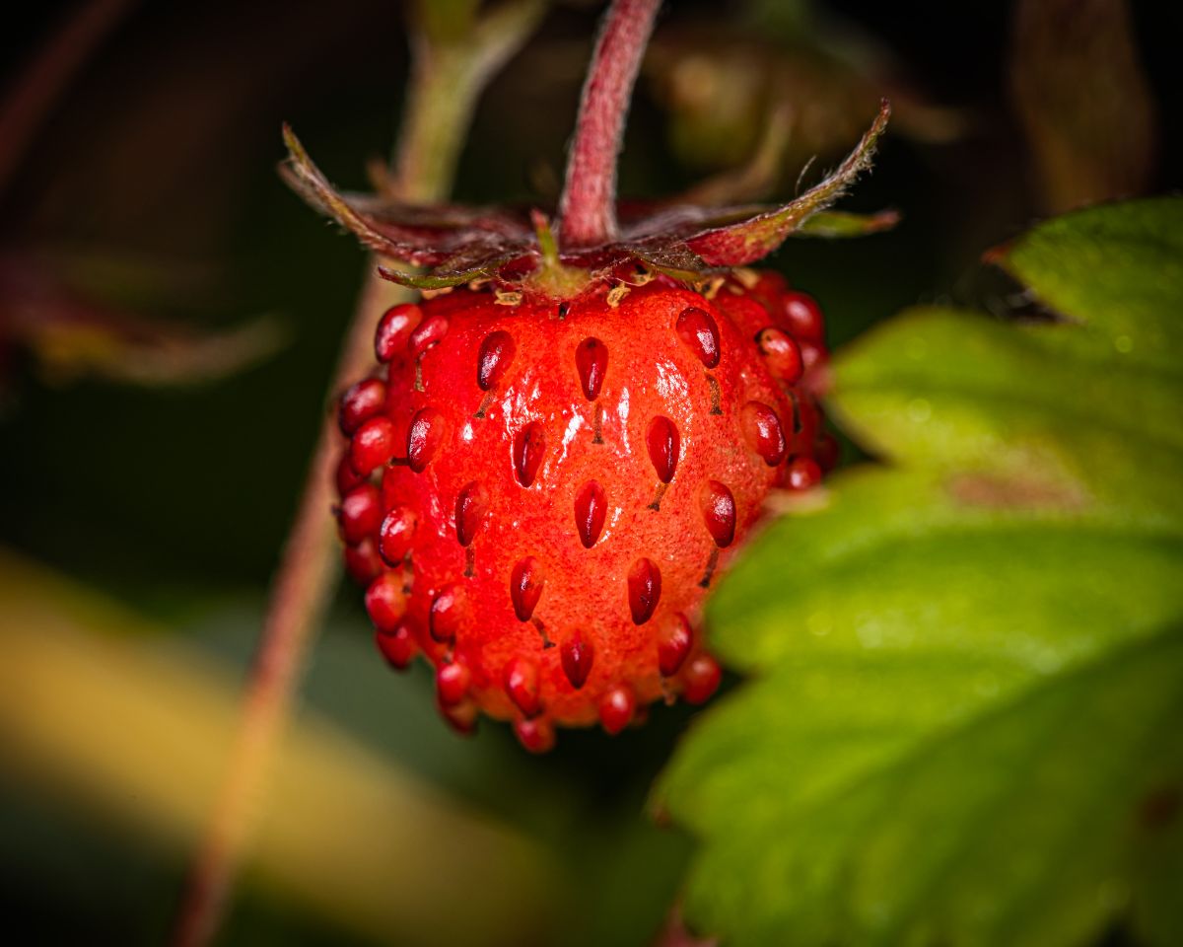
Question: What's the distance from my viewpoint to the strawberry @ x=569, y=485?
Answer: Depth: 3.7 cm.

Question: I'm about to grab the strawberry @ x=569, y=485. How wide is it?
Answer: It measures about 1.0 cm.

